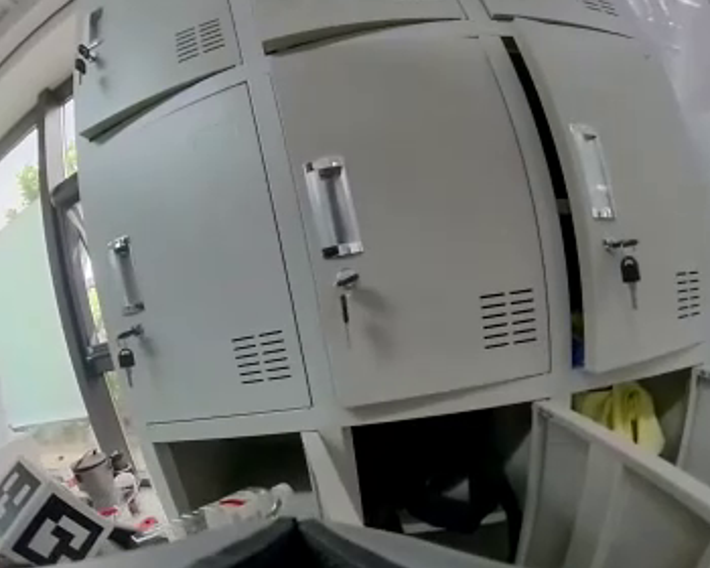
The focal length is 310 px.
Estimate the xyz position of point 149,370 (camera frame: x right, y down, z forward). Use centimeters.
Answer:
(-28.4, 10.8, 35.1)

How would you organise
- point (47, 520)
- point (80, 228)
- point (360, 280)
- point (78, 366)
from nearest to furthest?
point (47, 520) → point (360, 280) → point (78, 366) → point (80, 228)

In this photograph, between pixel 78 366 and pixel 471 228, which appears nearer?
pixel 471 228

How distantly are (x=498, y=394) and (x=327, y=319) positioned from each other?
22.0 cm

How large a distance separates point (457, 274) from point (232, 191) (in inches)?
10.84

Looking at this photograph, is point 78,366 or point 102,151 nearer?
point 102,151

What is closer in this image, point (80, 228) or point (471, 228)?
point (471, 228)

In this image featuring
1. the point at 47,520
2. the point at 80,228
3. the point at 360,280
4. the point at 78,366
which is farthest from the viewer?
the point at 80,228

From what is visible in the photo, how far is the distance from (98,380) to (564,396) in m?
1.701

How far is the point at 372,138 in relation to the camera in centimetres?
34.6

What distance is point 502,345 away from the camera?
342 mm

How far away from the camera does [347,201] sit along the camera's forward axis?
33.9 centimetres

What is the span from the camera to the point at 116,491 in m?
0.863

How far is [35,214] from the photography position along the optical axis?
1.173m

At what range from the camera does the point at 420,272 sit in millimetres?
340

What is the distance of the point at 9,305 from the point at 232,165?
6.717ft

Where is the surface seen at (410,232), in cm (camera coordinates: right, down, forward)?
(5.9, -5.6, 34.2)

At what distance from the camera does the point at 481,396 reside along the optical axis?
1.121ft

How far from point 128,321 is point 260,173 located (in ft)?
0.880

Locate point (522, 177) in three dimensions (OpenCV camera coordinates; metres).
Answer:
(0.192, -0.127, 0.351)

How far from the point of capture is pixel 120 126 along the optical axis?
365 millimetres

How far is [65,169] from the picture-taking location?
1.204 metres

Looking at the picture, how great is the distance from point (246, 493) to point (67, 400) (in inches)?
64.96
